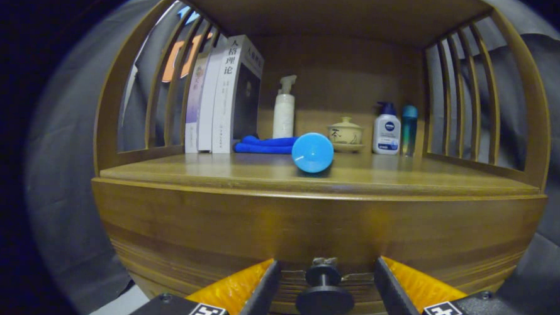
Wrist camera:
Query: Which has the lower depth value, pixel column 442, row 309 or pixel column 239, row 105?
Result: pixel column 442, row 309
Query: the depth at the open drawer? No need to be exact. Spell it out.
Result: open drawer not visible
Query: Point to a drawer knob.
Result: column 323, row 293
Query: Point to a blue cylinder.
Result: column 313, row 153
